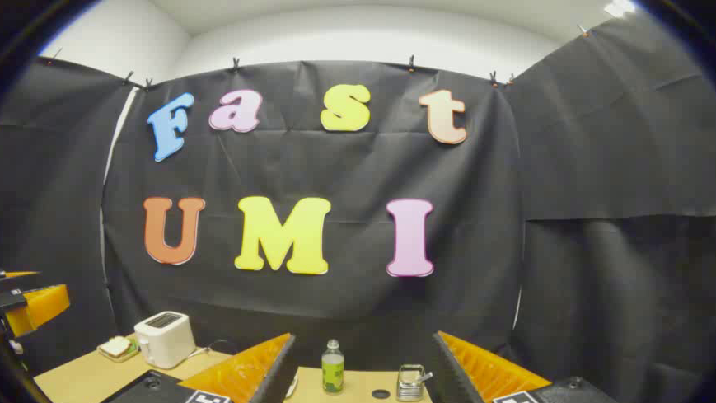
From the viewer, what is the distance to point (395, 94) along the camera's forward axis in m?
1.043

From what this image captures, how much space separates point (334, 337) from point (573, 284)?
85.6 cm

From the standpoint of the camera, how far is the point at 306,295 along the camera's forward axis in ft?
2.832

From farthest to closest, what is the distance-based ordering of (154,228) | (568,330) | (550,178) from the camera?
(154,228), (550,178), (568,330)

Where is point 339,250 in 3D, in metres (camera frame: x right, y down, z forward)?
(-0.067, 0.192, 0.903)

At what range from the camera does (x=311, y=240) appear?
914 mm

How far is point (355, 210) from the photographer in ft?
3.063

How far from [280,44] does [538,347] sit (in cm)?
191.1

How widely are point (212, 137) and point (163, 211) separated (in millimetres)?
408

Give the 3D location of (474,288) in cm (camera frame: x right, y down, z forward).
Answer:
(43.2, 35.1, 84.5)

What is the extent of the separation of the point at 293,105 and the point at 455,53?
0.875m

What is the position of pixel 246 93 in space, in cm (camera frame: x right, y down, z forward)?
(-49.3, -57.0, 102.6)

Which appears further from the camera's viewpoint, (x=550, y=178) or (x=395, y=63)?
(x=395, y=63)

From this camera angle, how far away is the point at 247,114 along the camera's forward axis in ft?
3.297

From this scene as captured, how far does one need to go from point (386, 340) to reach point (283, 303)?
40.8cm

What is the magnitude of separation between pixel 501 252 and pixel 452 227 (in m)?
0.222

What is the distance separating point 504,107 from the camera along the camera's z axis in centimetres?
101.1

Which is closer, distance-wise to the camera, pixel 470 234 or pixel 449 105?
pixel 470 234

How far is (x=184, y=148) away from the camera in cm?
94.9

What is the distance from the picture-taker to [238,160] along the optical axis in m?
0.966

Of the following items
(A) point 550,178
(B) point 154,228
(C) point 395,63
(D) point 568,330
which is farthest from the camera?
(C) point 395,63

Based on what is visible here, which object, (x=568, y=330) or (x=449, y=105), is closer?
(x=568, y=330)

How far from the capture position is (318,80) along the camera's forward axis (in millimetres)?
1052
